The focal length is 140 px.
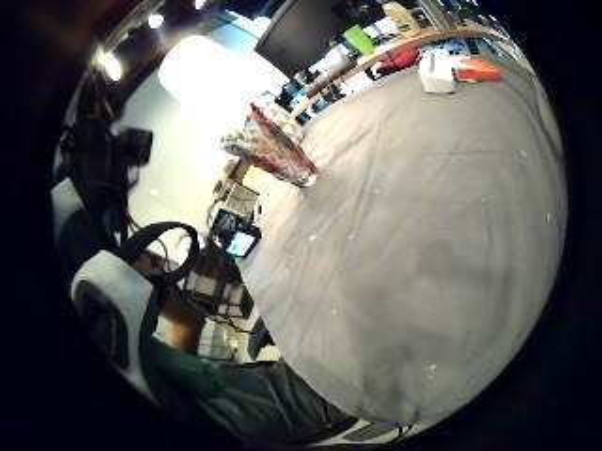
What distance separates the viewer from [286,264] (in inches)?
11.46

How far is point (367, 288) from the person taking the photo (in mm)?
159

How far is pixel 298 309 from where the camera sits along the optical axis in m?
0.22

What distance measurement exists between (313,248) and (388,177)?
17.6cm

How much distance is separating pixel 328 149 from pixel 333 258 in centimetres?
27.8

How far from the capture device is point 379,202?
0.658 ft

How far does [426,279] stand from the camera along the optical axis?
0.378ft

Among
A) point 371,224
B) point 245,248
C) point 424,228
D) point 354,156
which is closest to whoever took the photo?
point 424,228

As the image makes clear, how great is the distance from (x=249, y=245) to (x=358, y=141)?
445 millimetres

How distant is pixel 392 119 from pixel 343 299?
0.34 meters

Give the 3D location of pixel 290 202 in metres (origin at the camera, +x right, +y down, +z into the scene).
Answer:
(-0.036, -0.009, 0.392)

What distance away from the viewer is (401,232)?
0.16m

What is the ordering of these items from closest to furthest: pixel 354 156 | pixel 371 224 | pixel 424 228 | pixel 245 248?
pixel 424 228
pixel 371 224
pixel 354 156
pixel 245 248

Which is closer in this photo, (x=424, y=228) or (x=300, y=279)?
(x=424, y=228)

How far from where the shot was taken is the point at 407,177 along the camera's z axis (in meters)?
0.18

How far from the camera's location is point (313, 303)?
0.670ft

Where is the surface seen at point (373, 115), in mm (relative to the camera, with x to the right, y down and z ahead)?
(164, -213, 287)

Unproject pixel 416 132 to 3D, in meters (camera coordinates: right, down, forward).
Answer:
(0.189, -0.123, 0.187)

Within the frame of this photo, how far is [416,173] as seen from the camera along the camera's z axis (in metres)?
0.17

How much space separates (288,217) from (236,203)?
528 millimetres

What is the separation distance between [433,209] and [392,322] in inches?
5.55

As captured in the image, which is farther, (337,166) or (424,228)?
(337,166)

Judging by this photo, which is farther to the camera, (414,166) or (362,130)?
(362,130)
